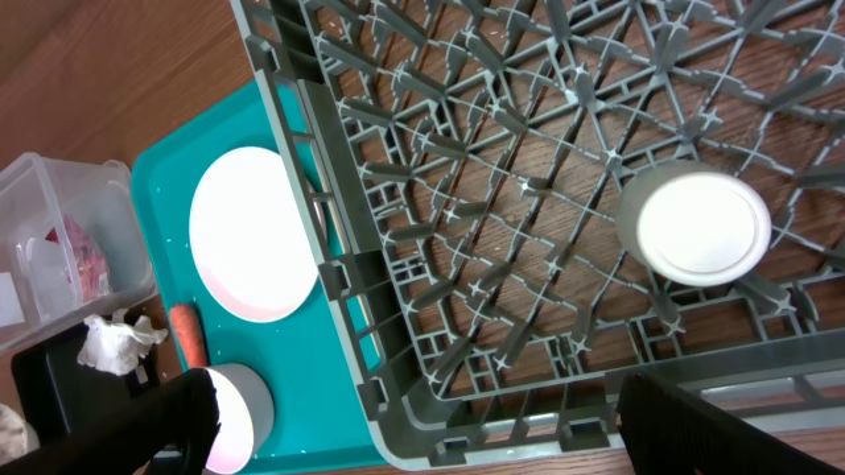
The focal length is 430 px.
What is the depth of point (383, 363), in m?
0.346
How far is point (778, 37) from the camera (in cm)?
27.1
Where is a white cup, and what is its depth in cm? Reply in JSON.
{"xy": [696, 228], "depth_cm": 20.5}
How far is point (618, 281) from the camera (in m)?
0.319
